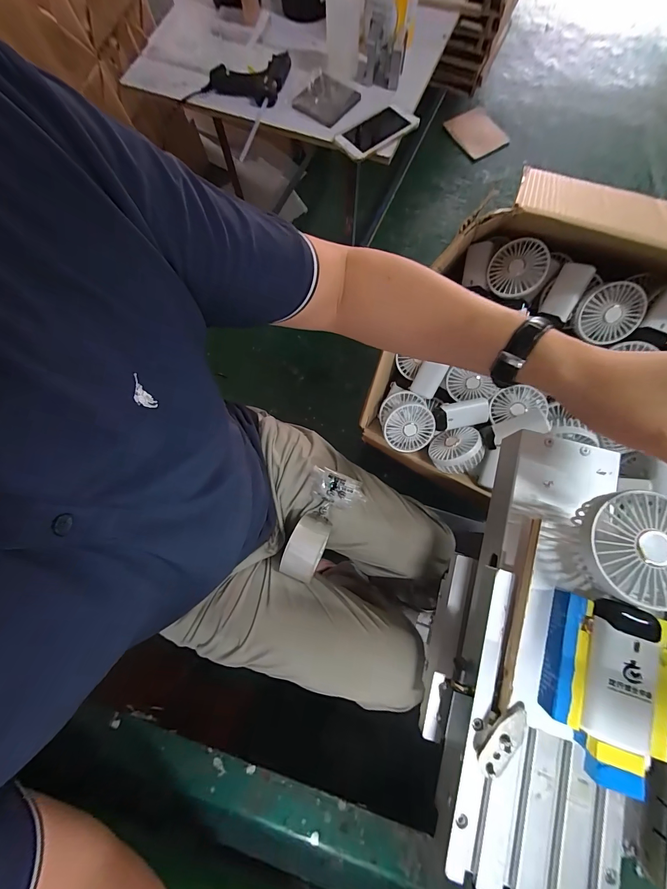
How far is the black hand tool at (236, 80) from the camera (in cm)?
65.5
